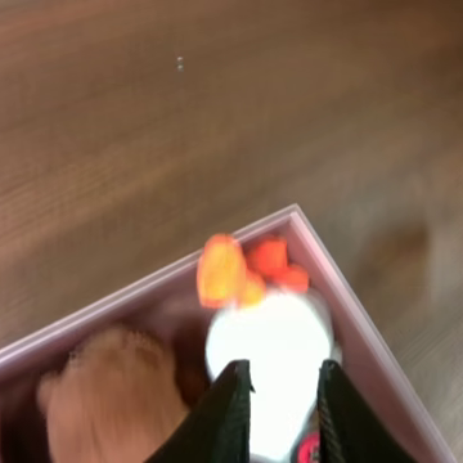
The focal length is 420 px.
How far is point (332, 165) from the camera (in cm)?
35.9
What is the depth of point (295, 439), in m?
0.230
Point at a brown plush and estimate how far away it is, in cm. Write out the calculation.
Location: (113, 409)
Edges: (45, 413), (175, 383)
Size in pixels = sqrt((175 - 45)^2 + (413 - 383)^2) = 133 px
True size ≈ 6.1 cm
Distance from the camera = focal length * true size / size in pixels = 420 * 6.1 / 133 = 19.3 cm
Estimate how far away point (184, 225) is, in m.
0.308
